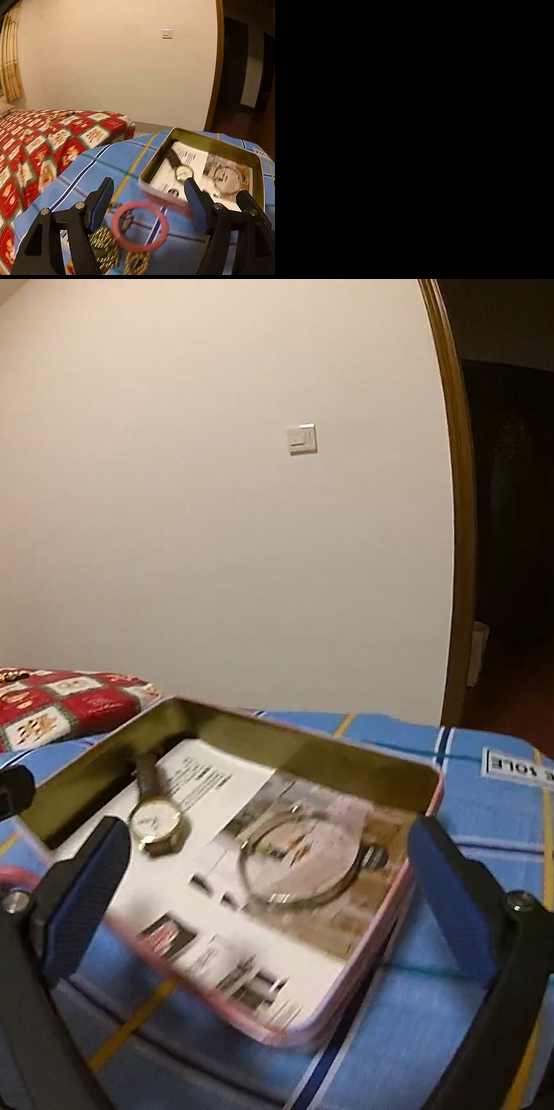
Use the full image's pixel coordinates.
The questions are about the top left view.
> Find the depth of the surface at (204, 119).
119.7 centimetres.
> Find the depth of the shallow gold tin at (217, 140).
22.2 centimetres.
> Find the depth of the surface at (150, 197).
17.8 centimetres.
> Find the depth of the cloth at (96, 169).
23.6 centimetres.
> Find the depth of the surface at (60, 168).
26.5 centimetres.
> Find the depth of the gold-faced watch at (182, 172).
21.1 centimetres.
